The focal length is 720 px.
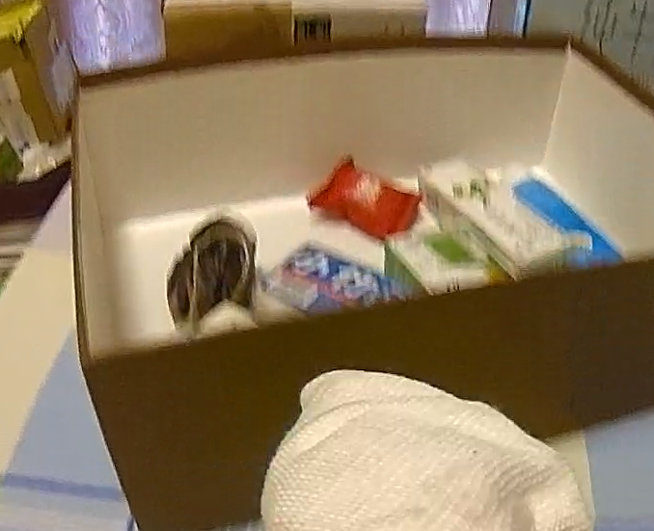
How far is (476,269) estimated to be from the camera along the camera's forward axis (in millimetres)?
407

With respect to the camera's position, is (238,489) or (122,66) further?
(122,66)

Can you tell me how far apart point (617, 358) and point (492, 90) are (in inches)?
9.91

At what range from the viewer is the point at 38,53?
95.8cm

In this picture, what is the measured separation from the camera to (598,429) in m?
0.359

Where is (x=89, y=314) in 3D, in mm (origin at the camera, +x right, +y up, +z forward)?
(-92, -16, 268)

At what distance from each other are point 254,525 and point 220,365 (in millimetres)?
109

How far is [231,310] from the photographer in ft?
1.258

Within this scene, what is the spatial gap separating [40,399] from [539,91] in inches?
15.73

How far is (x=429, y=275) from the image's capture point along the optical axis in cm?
40.2

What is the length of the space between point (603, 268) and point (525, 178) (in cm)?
23.3

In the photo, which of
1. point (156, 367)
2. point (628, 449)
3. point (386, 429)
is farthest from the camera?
point (628, 449)

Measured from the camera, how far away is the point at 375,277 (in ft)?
1.306

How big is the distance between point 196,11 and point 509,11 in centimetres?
23.7

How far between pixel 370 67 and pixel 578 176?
6.96 inches

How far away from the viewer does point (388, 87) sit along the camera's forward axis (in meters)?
0.480

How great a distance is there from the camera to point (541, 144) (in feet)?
1.790

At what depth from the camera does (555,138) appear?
1.760ft

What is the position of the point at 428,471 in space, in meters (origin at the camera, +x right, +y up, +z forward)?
(0.018, -0.037, 0.126)

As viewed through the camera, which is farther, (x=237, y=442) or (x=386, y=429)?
(x=237, y=442)

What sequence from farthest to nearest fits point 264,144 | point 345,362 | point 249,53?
point 264,144 > point 249,53 > point 345,362

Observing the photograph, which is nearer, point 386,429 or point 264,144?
point 386,429

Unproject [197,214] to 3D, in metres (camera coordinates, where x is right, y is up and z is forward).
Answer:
(-0.090, 0.037, 0.495)
